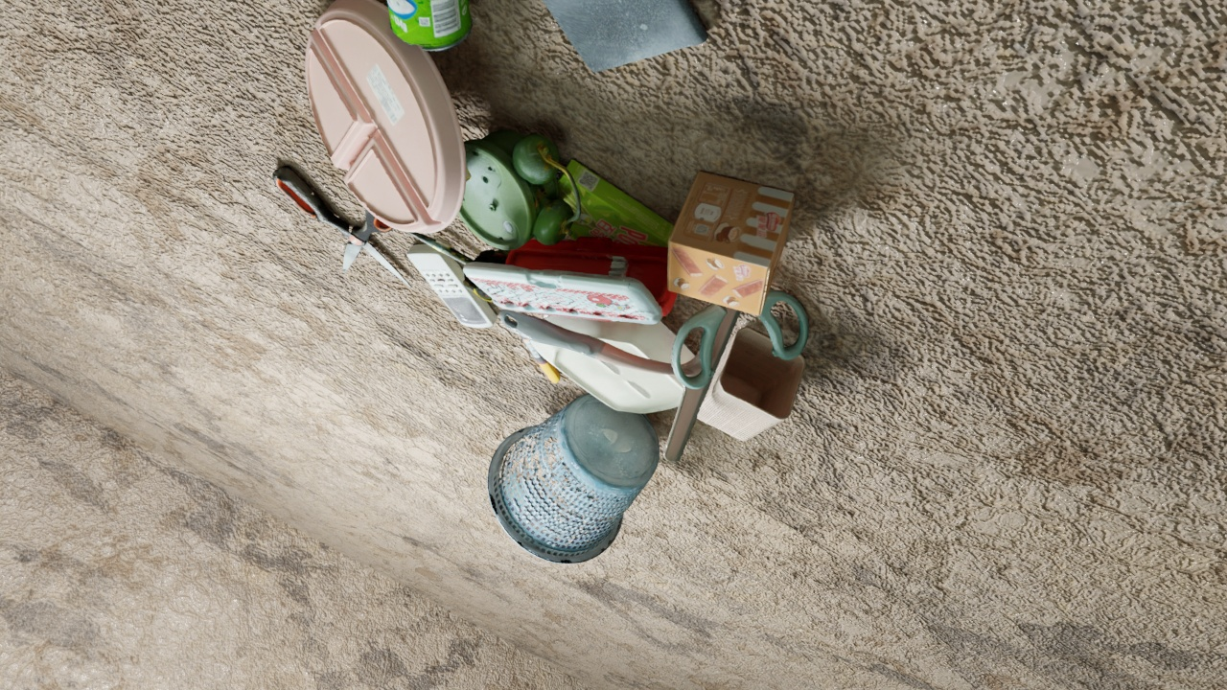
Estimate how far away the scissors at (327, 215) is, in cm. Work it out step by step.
Edges: (280, 165), (409, 287)
True size across the line of sight ≈ 22.7 cm
Size in the image = √((409 - 280)² + (287 - 165)²) = 178 px
Focal length ≈ 880 px
Distance from the camera = focal length × true size / size in the image = 880 × 22.7 / 178 = 112.2 cm
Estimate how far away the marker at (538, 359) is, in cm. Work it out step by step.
Edges: (522, 341), (559, 381)
True size across the line of sight ≈ 7.5 cm
Size in the image = √((559 - 522)² + (381 - 341)²) = 54 px
Distance from the camera = focal length × true size / size in the image = 880 × 7.5 / 54 = 122.2 cm
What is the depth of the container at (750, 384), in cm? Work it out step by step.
Edges: (767, 336), (720, 430)
True size across the line of sight ≈ 12.3 cm
Size in the image = √((767 - 720)² + (430 - 336)²) = 105 px
Distance from the camera = focal length × true size / size in the image = 880 × 12.3 / 105 = 103.1 cm
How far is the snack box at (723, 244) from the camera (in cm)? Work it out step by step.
Edges: (745, 181), (708, 303)
True size across the line of sight ≈ 12.0 cm
Size in the image = √((745 - 708)² + (303 - 181)²) = 127 px
Distance from the camera = focal length × true size / size in the image = 880 × 12.0 / 127 = 83.1 cm
